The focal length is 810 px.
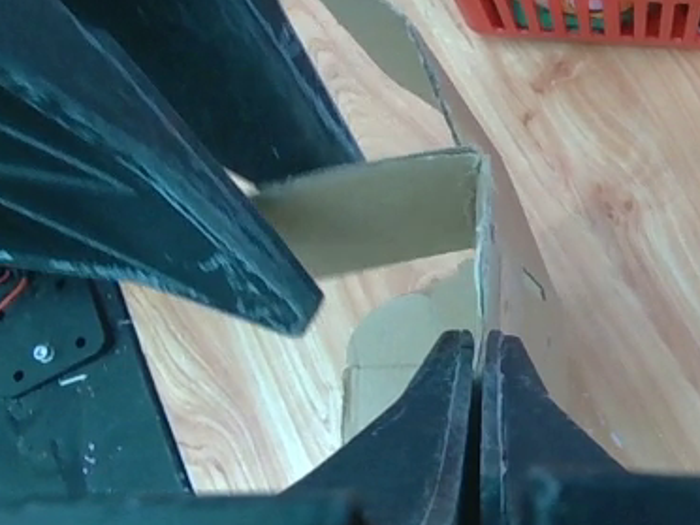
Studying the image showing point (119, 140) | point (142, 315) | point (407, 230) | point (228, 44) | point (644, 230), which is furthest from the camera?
point (142, 315)

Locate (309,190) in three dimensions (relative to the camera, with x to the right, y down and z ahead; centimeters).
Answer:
(-0.7, -1.3, 14.6)

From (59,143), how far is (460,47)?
1.290 feet

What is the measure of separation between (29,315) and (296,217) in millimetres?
391

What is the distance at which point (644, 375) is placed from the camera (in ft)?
1.299

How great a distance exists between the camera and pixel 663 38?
16.51 inches

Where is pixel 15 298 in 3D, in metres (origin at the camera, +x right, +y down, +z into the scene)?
(-0.191, 0.021, 0.504)

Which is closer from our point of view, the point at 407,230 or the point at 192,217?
the point at 192,217

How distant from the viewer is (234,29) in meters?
0.130

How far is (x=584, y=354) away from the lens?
0.408m

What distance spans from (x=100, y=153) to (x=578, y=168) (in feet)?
1.185

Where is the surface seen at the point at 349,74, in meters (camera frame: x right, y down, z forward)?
(0.001, -0.114, 0.497)

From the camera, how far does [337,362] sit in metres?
0.447

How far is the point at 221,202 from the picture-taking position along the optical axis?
0.122 meters

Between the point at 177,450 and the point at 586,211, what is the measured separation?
10.21 inches

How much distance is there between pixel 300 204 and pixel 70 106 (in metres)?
0.052

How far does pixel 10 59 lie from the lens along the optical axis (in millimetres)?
99

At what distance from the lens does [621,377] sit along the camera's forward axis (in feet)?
1.310

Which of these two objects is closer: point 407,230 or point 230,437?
point 407,230

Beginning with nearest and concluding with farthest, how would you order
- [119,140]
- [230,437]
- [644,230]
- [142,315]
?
[119,140] < [644,230] < [230,437] < [142,315]

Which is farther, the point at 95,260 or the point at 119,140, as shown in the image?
the point at 95,260

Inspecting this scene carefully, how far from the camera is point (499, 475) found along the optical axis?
0.079 metres
